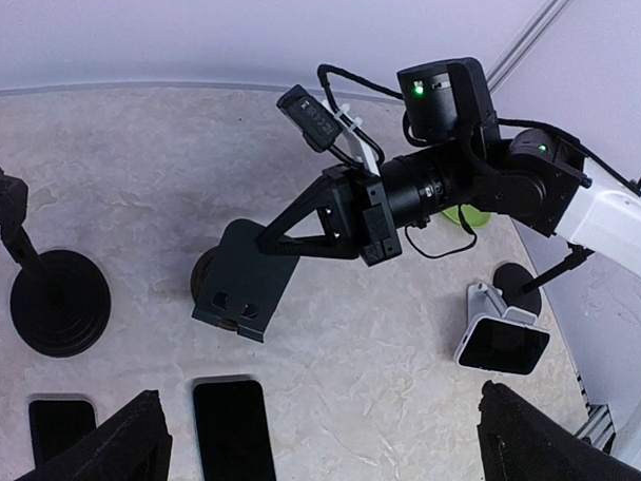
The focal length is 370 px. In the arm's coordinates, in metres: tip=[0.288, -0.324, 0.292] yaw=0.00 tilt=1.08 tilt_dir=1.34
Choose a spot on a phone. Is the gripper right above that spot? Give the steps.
Phone: at (234, 443)
Spot straight below the gripper: (210, 430)
Gap right in the image ≈ 0.023 m
Gap up in the image ≈ -0.012 m
Image right, in the arm's axes = (cos(yaw), sin(yaw)) = (cos(0.00), sin(0.00)) = (1.000, 0.000)
Image up, in the arm's axes = (-sin(yaw), cos(yaw)) = (0.000, 1.000)
Move = gap right * image right + gap up * image up = 0.023 * (1.000, 0.000) + (-0.012) * (0.000, 1.000) = (0.023, -0.012) m
New position = tip + move = (0.288, -0.324) + (0.023, -0.012) = (0.311, -0.336) m
Length of the move = sqrt(0.023^2 + (-0.012)^2) = 0.026 m
Lined up (within 0.02 m)? 0.026 >= 0.02, so no
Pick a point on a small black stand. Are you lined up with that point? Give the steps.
Small black stand: at (60, 296)
Spot straight below the gripper: (210, 430)
Gap right in the image ≈ -0.164 m
Gap up in the image ≈ 0.101 m
Image right, in the arm's axes = (cos(yaw), sin(yaw)) = (cos(0.00), sin(0.00)) = (1.000, 0.000)
Image up, in the arm's axes = (-sin(yaw), cos(yaw)) = (0.000, 1.000)
Move = gap right * image right + gap up * image up = -0.164 * (1.000, 0.000) + 0.101 * (0.000, 1.000) = (-0.164, 0.101) m
New position = tip + move = (0.288, -0.324) + (-0.164, 0.101) = (0.124, -0.223) m
Length of the move = sqrt((-0.164)^2 + 0.101^2) = 0.193 m
Lined up (within 0.02 m)? 0.193 >= 0.02, so no
